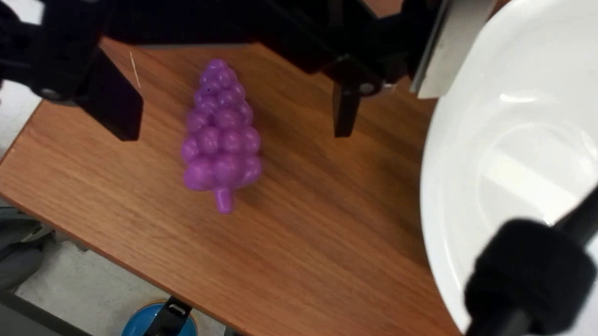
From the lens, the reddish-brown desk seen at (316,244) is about 0.222 m away.
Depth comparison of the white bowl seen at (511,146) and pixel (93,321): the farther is pixel (93,321).
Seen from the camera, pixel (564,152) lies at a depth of 0.236 m.
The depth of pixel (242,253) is 0.216 m.
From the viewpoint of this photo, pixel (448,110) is 0.158 m away.
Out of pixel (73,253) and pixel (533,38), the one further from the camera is pixel (73,253).
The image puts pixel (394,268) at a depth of 0.227 m.
